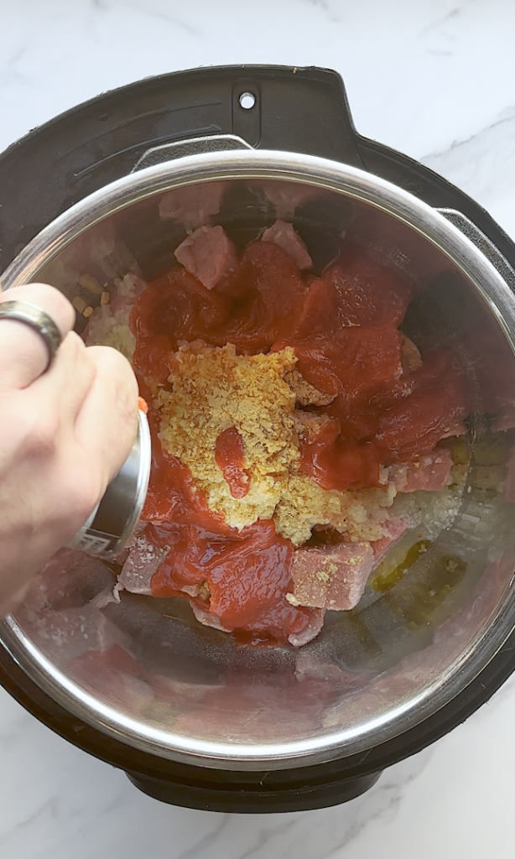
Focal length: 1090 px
Q: Estimate the distance from the camera to the raw meat cube at pixel [208, 255].
A: 55.1 centimetres or so.
Q: depth of the spice powder mound at pixel [263, 439]
A: Maybe 56.8 centimetres.
Q: ok so point [185, 85] and point [172, 51], which one is further away from the camera in this shot
A: Point [172, 51] lies farther out.
Q: What depth would a depth sensor at the camera report for point [245, 252]?
A: It's about 56.1 centimetres away.
Q: What's the range from the camera to point [76, 678]?
A: 51.5 centimetres from the camera.
Q: In the actual world, the raw meat cube at pixel [208, 255] is how far from the spice powder mound at pixel [263, 439]?
A: ~9.9 centimetres
